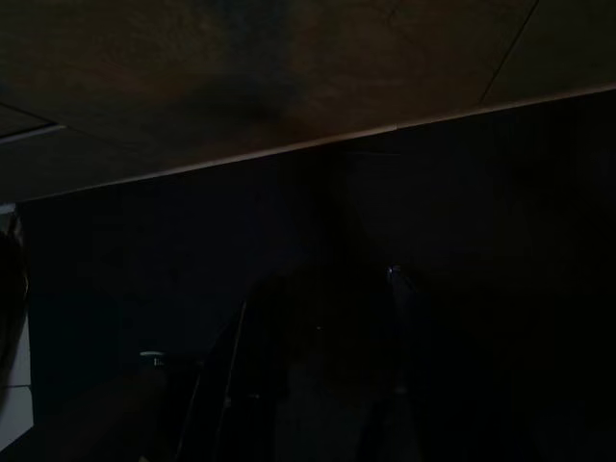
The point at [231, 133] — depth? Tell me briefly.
The distance from the camera to the point at [231, 133] is 22.5 in.
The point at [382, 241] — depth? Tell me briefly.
The distance from the camera to the point at [382, 241] is 28.0 in.
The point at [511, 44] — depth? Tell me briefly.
The distance from the camera to the point at [511, 44] is 16.0 in.
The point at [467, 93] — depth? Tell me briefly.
The distance from the camera to the point at [467, 93] is 21.1 in.
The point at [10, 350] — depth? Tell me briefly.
The distance from the camera to the point at [10, 350] is 35.4 in.
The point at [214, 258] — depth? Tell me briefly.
The distance from the camera to the point at [214, 258] is 31.4 in.
